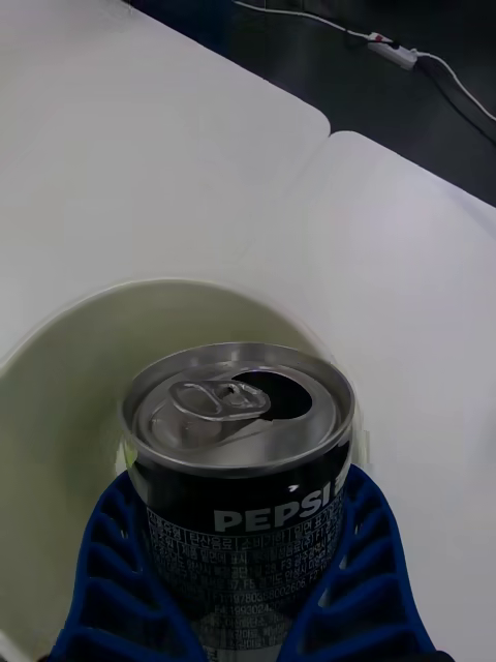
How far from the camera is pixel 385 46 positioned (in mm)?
1839

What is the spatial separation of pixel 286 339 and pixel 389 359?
27.1cm

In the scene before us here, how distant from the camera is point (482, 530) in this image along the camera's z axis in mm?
418

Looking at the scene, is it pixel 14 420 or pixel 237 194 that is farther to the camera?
pixel 237 194

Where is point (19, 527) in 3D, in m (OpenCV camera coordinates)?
(-0.126, 0.107, 0.222)

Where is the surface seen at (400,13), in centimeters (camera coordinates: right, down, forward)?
(73.4, -152.4, 192.1)

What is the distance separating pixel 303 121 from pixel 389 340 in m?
0.341

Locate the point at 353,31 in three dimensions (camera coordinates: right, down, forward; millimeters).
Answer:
(500, -1406, 1874)

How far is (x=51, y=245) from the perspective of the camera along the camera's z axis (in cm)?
48.6

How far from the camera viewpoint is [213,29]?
2.332 feet

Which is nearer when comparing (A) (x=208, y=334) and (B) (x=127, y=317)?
(B) (x=127, y=317)

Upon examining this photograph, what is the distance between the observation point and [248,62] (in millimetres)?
1775

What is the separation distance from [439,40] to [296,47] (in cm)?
68.2

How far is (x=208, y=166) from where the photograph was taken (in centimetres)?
54.1

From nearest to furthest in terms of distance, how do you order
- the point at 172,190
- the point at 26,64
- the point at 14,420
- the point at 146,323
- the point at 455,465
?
the point at 14,420 < the point at 146,323 < the point at 455,465 < the point at 172,190 < the point at 26,64

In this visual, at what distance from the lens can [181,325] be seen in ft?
0.897

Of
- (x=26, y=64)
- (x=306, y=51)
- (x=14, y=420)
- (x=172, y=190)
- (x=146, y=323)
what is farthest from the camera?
(x=306, y=51)

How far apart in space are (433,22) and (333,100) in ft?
2.394

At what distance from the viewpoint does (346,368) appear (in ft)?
1.524

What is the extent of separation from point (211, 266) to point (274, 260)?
78 millimetres

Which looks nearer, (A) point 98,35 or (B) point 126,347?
(B) point 126,347

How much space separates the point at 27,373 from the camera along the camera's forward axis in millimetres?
227

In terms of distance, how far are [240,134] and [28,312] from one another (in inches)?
14.30
